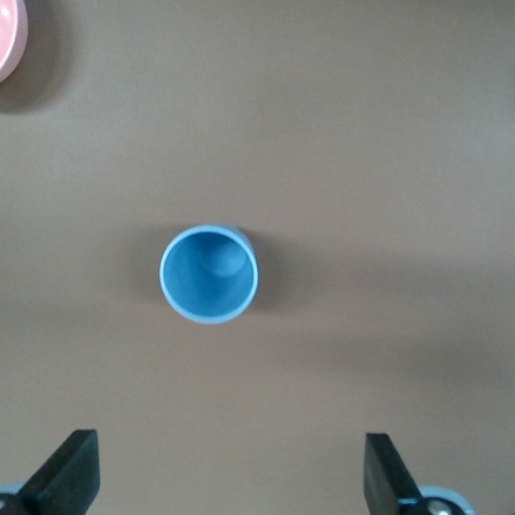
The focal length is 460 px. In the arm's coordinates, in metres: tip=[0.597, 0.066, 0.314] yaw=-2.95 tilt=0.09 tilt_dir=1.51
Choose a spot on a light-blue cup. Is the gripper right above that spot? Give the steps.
Light-blue cup: pixel (209, 265)
Going straight down, the gripper lands at: (255, 300)
Gap right in the picture ≈ -0.051 m
Gap up in the picture ≈ 0.012 m
Picture right, in the arm's axes = (cos(yaw), sin(yaw)) = (cos(-2.95), sin(-2.95)) = (-0.982, -0.190)
Picture up, in the arm's axes = (-sin(yaw), cos(yaw)) = (0.190, -0.982)
Move = gap right × picture right + gap up × picture up = -0.051 × (-0.982, -0.190) + 0.012 × (0.190, -0.982) = (0.052, -0.002) m
New position = tip + move = (0.597, 0.066) + (0.052, -0.002) = (0.649, 0.064) m
Length of the move = √(0.052² + (-0.002)²) = 0.052 m
Lined up (within 0.02 m)? 0.052 ≥ 0.02, so no
